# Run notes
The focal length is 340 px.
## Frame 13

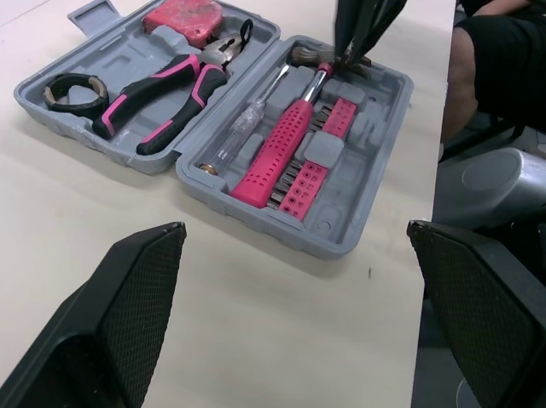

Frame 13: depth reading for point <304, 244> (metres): 0.189
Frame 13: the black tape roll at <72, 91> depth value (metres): 0.239
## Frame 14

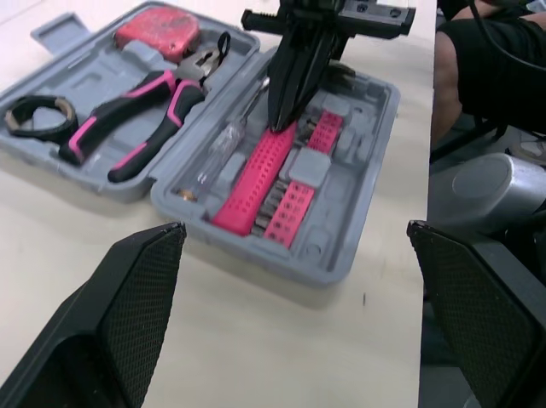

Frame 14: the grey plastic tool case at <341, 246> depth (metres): 0.184
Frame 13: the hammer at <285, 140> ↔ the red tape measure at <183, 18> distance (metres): 0.167
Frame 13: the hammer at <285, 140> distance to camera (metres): 0.227
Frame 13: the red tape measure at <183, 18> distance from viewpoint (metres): 0.296
